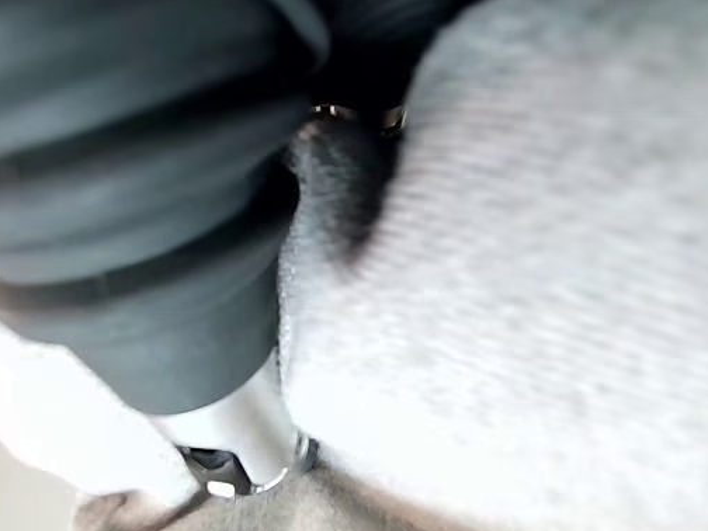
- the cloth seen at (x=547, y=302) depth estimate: 0.065m
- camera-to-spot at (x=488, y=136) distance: 0.065m
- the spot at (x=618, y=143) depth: 0.058m
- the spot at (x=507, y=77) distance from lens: 0.063m
